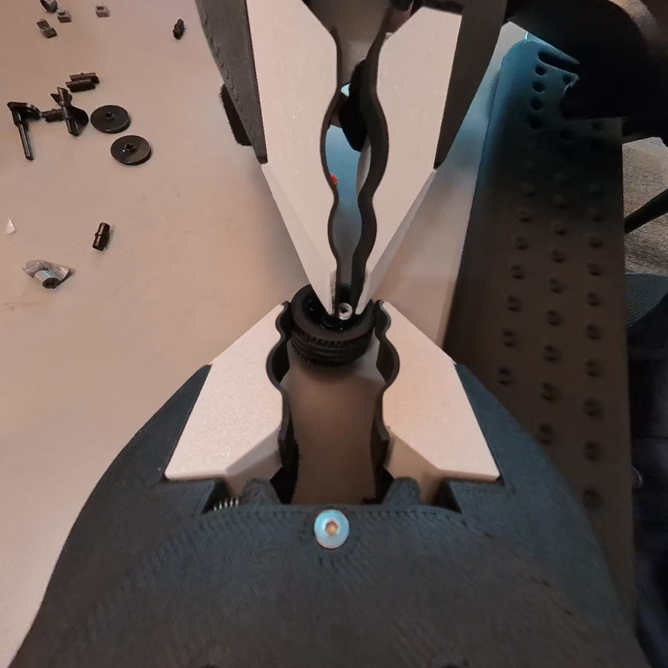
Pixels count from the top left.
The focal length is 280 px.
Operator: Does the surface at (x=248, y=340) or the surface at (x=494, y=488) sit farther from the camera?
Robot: The surface at (x=248, y=340)
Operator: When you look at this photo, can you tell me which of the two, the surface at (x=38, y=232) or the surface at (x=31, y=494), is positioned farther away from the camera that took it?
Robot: The surface at (x=38, y=232)
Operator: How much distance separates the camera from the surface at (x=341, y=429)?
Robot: Approximately 14.7 cm
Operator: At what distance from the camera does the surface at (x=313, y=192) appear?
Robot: Approximately 10.0 cm
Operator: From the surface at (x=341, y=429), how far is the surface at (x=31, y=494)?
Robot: Approximately 14.2 cm
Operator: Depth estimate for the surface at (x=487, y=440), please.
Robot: Approximately 6.8 cm
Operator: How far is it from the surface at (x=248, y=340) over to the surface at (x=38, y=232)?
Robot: Approximately 16.3 cm
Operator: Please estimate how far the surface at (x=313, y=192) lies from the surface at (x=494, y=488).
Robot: Approximately 10.1 cm
